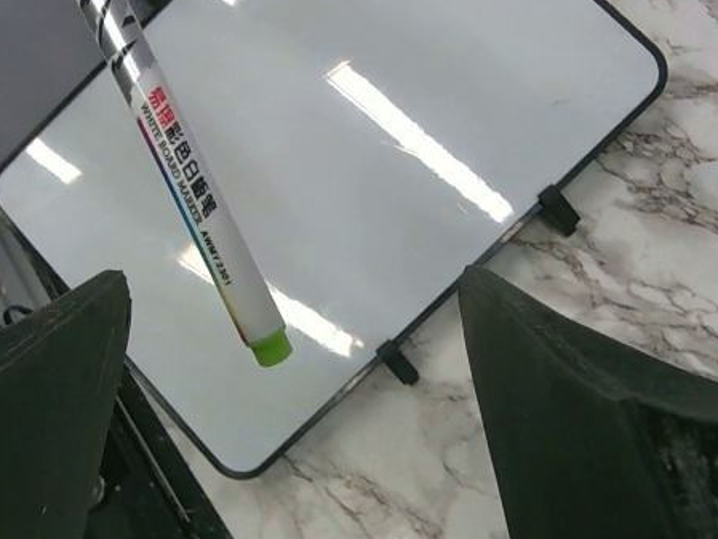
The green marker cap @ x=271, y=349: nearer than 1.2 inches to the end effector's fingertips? yes
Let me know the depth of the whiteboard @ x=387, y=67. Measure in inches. 17.4
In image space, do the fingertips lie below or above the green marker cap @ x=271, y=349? above
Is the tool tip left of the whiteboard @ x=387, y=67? yes
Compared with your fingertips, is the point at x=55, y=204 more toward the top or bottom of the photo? top
